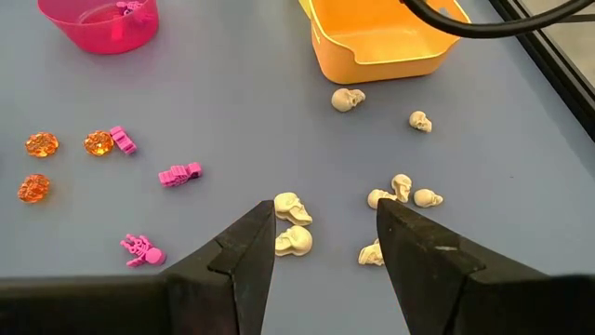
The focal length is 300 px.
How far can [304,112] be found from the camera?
0.308 meters

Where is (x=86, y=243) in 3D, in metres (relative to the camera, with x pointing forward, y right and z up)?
(0.232, -0.163, -0.060)

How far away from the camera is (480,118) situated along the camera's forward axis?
0.314 m

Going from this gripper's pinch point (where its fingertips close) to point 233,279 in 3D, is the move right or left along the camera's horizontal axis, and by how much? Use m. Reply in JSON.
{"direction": "left", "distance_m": 0.022}

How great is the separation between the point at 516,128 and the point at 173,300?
371 mm

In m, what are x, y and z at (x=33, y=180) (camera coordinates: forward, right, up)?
(0.246, -0.216, -0.012)

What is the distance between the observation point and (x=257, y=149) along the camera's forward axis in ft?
0.928

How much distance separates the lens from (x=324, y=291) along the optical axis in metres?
0.223

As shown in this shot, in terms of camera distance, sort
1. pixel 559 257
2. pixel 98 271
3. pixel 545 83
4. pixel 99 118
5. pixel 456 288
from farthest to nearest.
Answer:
1. pixel 545 83
2. pixel 99 118
3. pixel 559 257
4. pixel 98 271
5. pixel 456 288

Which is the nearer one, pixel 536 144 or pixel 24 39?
pixel 536 144

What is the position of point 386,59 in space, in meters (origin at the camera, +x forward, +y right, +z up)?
(0.350, 0.106, 0.125)

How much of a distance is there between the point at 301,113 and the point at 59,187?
226 mm

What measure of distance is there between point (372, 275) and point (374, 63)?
0.645 feet

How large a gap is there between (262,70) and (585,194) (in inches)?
13.27

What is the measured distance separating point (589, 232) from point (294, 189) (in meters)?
0.256

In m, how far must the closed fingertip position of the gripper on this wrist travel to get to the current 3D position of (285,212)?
0.132

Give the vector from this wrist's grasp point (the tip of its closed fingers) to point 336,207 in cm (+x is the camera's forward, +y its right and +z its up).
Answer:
(14.8, 2.4, -1.6)

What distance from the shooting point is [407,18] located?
369 mm

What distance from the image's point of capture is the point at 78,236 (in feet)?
0.770

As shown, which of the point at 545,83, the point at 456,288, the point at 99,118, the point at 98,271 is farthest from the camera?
the point at 545,83

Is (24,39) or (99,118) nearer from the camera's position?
(99,118)

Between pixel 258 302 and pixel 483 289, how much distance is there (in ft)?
0.170

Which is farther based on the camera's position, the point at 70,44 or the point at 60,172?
the point at 70,44

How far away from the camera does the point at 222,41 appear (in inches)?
14.12

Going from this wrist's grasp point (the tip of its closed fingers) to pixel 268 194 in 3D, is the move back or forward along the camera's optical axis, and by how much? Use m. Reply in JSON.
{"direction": "forward", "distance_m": 0.151}

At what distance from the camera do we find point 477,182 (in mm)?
275

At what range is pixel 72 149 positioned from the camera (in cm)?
27.5
